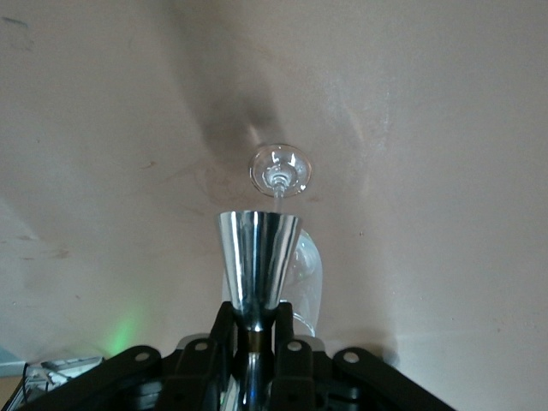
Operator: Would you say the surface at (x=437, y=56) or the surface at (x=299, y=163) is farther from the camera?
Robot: the surface at (x=299, y=163)
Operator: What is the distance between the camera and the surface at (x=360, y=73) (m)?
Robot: around 0.297 m
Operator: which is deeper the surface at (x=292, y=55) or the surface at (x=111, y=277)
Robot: the surface at (x=111, y=277)
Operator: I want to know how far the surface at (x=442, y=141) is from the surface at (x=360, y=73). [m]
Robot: around 0.114 m
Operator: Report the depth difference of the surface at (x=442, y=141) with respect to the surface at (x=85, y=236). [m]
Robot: around -0.122 m
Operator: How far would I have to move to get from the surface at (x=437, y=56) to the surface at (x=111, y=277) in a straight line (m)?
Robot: around 0.518 m
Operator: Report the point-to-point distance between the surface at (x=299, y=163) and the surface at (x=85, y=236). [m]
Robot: around 0.318 m
